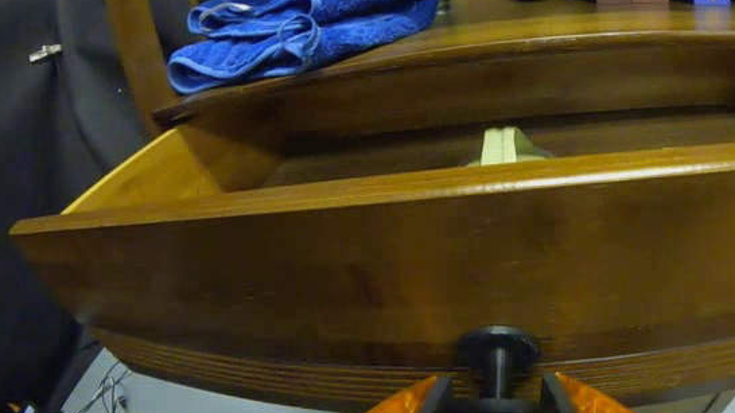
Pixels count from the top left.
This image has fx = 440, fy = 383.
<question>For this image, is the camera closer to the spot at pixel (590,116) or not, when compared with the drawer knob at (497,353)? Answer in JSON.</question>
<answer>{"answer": false}</answer>
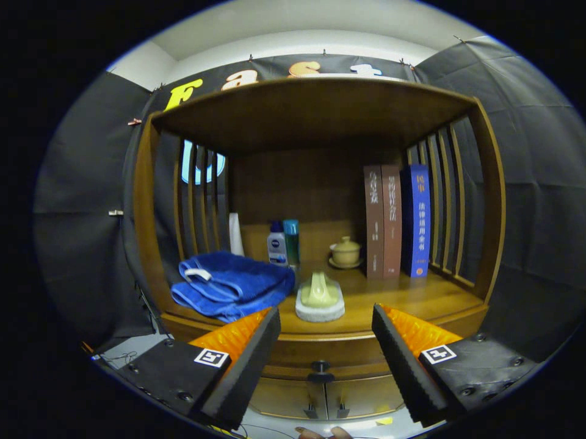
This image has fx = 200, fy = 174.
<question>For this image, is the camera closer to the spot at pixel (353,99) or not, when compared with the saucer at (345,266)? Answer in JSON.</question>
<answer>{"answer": true}</answer>
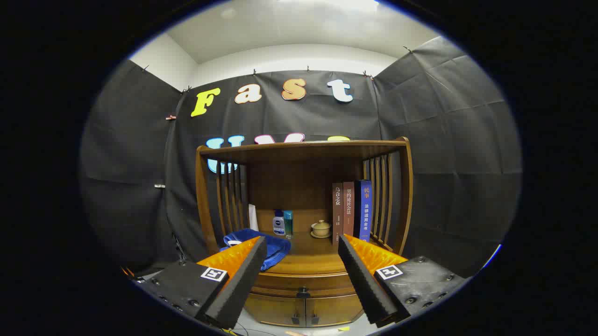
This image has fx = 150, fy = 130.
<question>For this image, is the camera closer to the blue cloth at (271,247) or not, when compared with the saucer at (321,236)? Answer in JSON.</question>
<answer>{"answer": true}</answer>
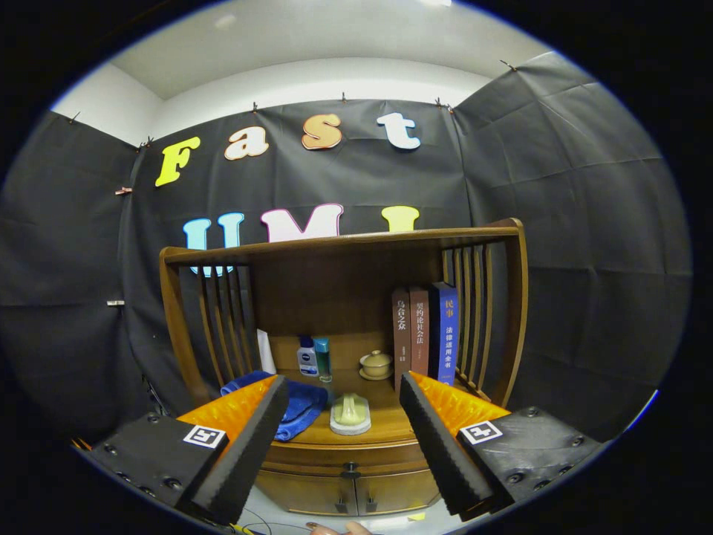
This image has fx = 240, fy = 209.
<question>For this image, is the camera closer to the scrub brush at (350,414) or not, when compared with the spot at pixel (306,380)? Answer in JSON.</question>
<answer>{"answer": true}</answer>
